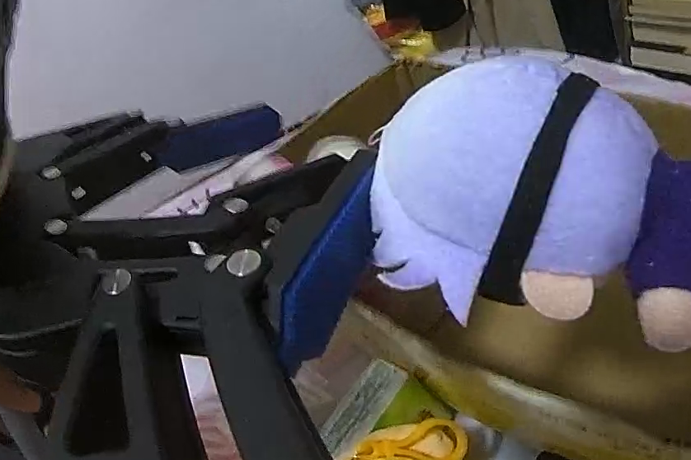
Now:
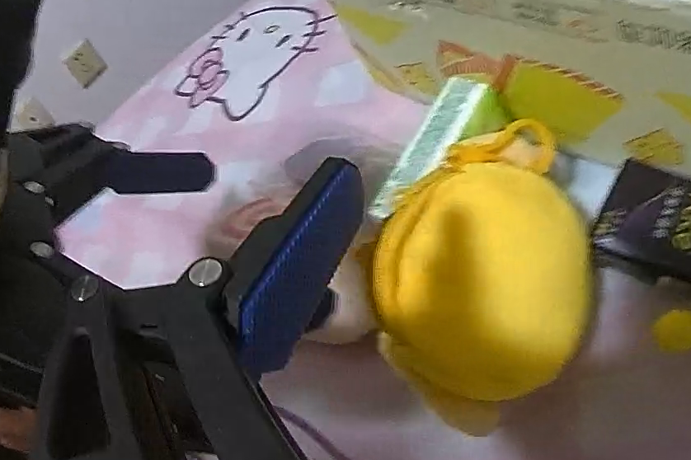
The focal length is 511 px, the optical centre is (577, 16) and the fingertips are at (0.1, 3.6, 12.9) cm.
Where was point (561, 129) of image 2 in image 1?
[479, 420]
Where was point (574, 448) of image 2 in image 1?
out of view
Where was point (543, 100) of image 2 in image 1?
[458, 402]
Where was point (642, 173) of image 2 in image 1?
out of view
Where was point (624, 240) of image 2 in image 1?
out of view
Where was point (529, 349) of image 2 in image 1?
out of view
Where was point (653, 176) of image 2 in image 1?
out of view
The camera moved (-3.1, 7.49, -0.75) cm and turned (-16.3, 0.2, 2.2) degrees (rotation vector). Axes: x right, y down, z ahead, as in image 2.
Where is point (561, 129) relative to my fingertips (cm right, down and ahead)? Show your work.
In image 1: (479, 420)
Lens distortion: too large to triangulate
Depth by eye ≈ 22.2 cm
Right of the camera = (x - centre x) * depth / focal length = (561 - 577) * 22.2 / 511 = -0.7 cm
Down from the camera = (y - centre y) * depth / focal length = (129 - 16) * 22.2 / 511 = 4.9 cm
Offset = (right, down, depth) - fingertips = (-0.7, 4.9, 22.2) - (0.1, 3.6, 12.9) = (-0.8, 1.3, 9.3) cm
Between the fingers? no
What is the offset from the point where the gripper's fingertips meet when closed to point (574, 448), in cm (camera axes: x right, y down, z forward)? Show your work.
In image 1: out of view, so can't triangulate
Depth by eye ≈ 13.7 cm
Right of the camera ≈ -0.1 cm
Down from the camera ≈ 15.8 cm
Offset = (right, down, depth) - fingertips = (-0.1, 15.8, 13.7) - (0.1, 3.6, 12.9) = (-0.2, 12.2, 0.8) cm
Between the fingers? no
